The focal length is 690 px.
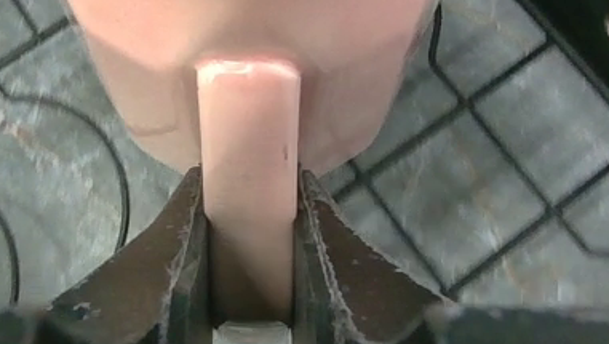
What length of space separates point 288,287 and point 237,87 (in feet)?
0.124

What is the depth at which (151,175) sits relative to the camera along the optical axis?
20.8 centimetres

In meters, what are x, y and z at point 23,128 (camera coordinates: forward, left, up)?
(0.213, 0.089, 0.014)

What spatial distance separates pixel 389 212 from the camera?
7.39 inches

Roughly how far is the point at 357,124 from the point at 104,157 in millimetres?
108

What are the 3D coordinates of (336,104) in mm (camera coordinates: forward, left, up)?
(119, -5, 12)

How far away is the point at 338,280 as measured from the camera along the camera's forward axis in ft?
0.288

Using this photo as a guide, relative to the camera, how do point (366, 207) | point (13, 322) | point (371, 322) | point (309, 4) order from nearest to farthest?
1. point (13, 322)
2. point (371, 322)
3. point (309, 4)
4. point (366, 207)

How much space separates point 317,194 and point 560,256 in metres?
0.091

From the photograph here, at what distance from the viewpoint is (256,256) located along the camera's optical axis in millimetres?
117

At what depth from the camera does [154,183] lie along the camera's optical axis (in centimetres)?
20.7

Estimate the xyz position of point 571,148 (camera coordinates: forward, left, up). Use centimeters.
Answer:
(19.0, -7.1, 0.7)

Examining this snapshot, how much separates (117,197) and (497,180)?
10.9 cm

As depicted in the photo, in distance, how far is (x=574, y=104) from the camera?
0.192 meters

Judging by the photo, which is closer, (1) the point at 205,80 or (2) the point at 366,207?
(1) the point at 205,80

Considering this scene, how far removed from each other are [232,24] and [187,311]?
0.132ft

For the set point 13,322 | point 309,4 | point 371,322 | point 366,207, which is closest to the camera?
point 13,322

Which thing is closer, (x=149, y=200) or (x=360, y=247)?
(x=360, y=247)

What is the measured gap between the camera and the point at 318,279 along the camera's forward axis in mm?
88

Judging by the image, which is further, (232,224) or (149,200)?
(149,200)

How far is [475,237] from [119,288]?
0.123 m

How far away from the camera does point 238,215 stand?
0.114m

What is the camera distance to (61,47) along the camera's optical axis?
22.1cm
